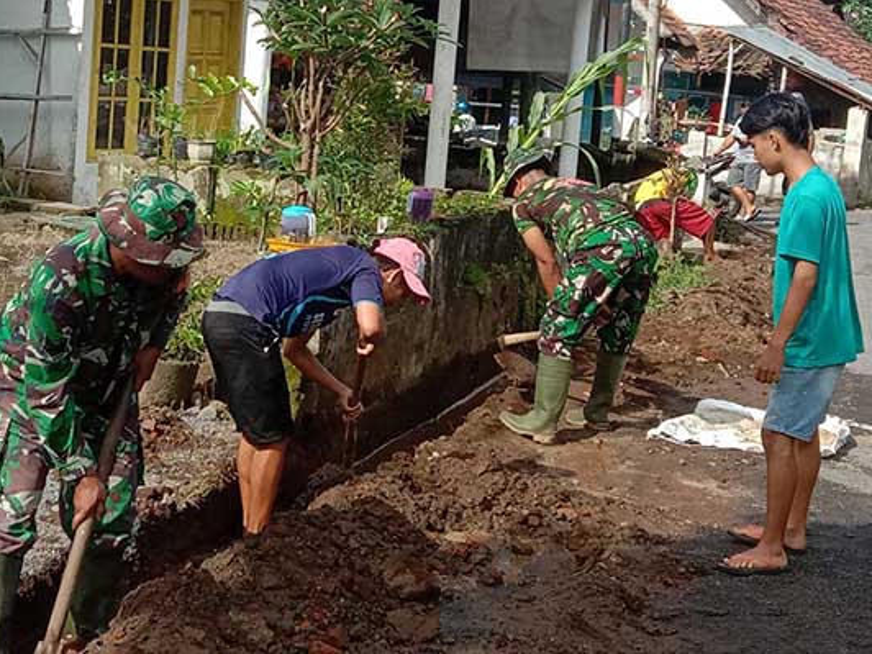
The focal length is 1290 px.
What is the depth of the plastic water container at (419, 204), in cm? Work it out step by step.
Edges: (421, 186), (421, 223)
Physical size ~ 23.7 cm
Size in pixels = 223 - 186 = 37 px
Distance = focal length * physical size / size in pixels = 1290 * 23.7 / 37 = 826.3 cm
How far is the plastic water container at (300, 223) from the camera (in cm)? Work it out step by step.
Edges: (280, 220), (317, 220)
Physical size ~ 19.5 cm
Size in pixels = 317 - 280 = 37 px
Distance = focal length * physical size / size in pixels = 1290 * 19.5 / 37 = 679.9 cm
